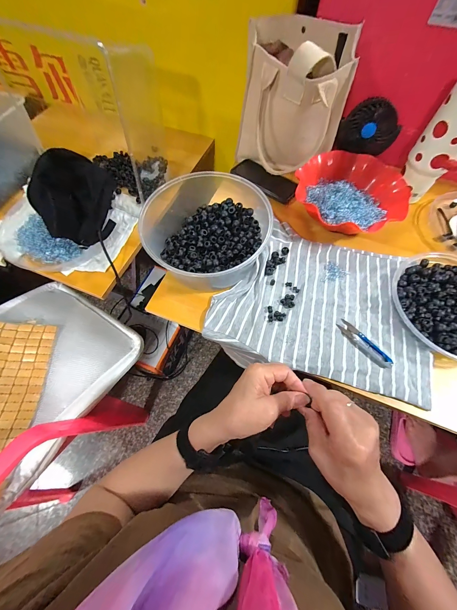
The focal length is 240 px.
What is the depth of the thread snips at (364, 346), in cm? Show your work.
Opposite edges: (338, 323), (388, 366)
Physical size ~ 11.3 cm
Size in the image = sqrt((388 - 338)**2 + (366 - 323)**2) = 66 px
Distance = focal length * physical size / size in the image = 240 * 11.3 / 66 = 41.1 cm
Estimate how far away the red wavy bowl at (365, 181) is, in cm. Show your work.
Opposite edges: (294, 193), (411, 193)
Physical size ~ 25.1 cm
Size in the image = 411 - 294 = 117 px
Distance = focal length * physical size / size in the image = 240 * 25.1 / 117 = 51.5 cm
